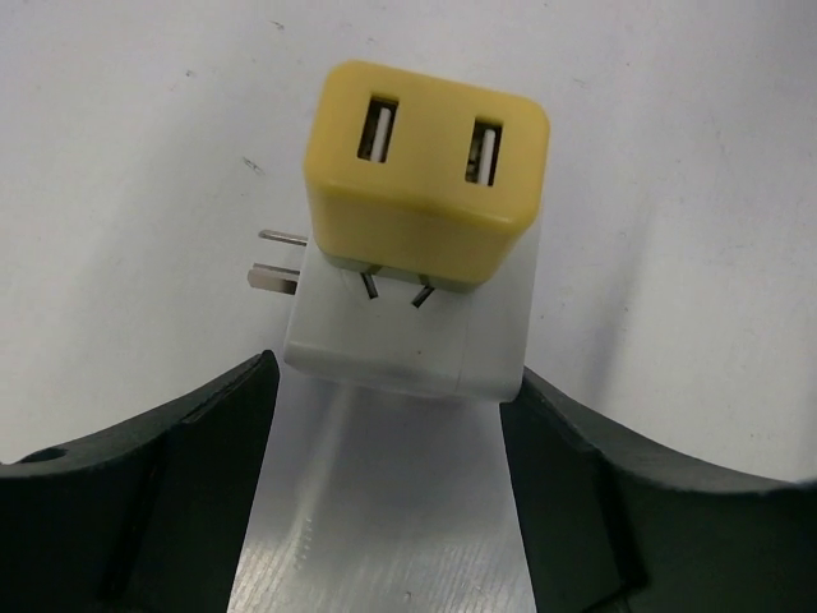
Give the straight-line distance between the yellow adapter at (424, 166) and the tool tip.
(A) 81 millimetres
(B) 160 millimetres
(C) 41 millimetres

(A)

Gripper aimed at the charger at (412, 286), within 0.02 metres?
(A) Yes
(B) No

(B)

